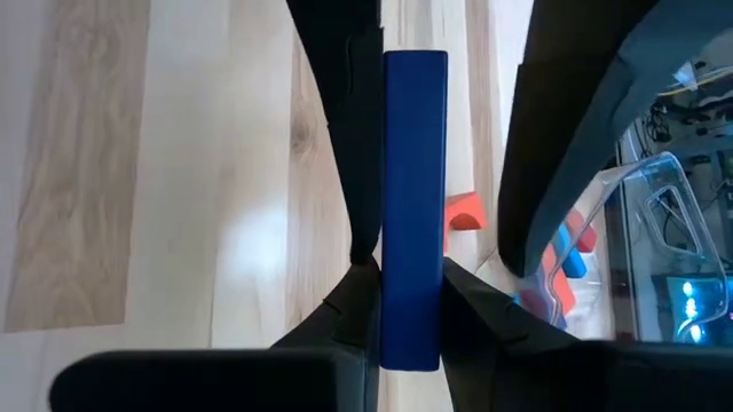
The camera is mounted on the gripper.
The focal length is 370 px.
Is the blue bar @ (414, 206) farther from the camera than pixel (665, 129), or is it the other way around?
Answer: pixel (665, 129)
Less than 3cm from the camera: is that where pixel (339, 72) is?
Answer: No
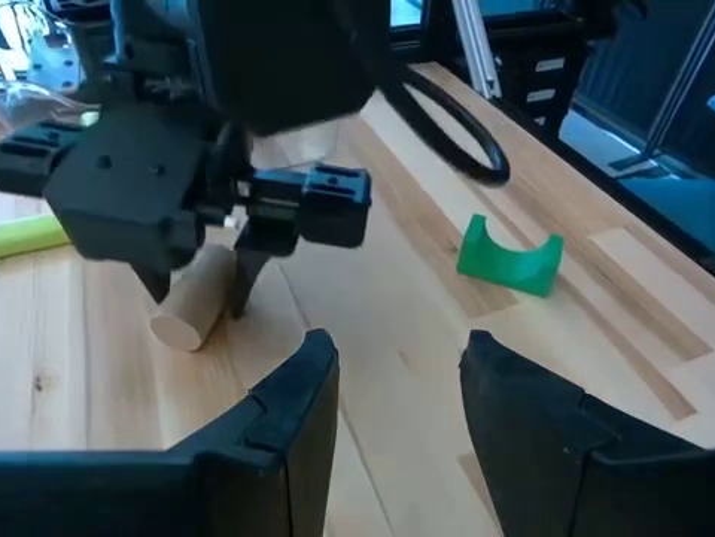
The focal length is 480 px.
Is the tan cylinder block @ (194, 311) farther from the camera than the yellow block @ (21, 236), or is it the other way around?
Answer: yellow block
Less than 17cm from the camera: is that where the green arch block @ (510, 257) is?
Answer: No
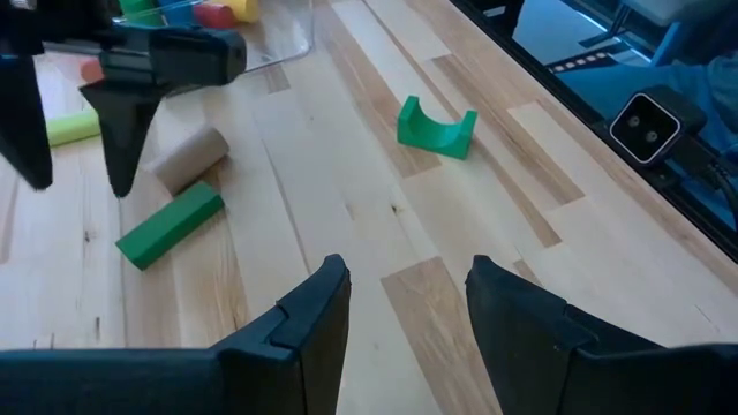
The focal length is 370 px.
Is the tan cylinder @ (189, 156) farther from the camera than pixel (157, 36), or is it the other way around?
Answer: tan cylinder @ (189, 156)
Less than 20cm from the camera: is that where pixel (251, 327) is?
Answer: Yes
